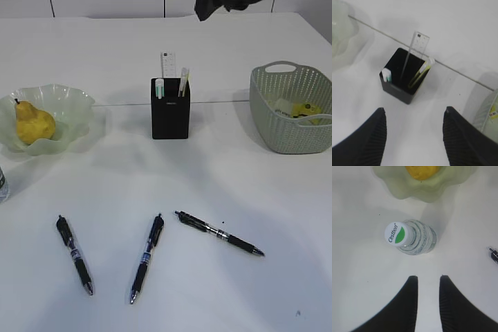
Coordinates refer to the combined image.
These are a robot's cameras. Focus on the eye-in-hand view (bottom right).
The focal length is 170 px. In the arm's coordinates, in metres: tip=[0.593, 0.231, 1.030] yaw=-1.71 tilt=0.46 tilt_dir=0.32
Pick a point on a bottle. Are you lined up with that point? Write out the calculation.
Bottle: at (413, 236)
Spot straight below the gripper: (451, 262)
Offset right in the image ≈ -0.039 m
Offset up in the image ≈ 0.044 m
Image right, in the arm's axes = (cos(yaw), sin(yaw)) = (cos(-1.71), sin(-1.71)) = (-0.139, -0.990)
Image up, in the arm's axes = (-sin(yaw), cos(yaw)) = (0.990, -0.139)
Move = offset right × image right + offset up × image up = -0.039 × (-0.139, -0.990) + 0.044 × (0.990, -0.139) = (0.049, 0.032) m
New position = tip + move = (0.593, 0.231) + (0.049, 0.032) = (0.642, 0.263) m
Distance to move = √(0.049² + 0.032²) = 0.059 m
Lined up (within 0.02 m)? 0.059 ≥ 0.02, so no
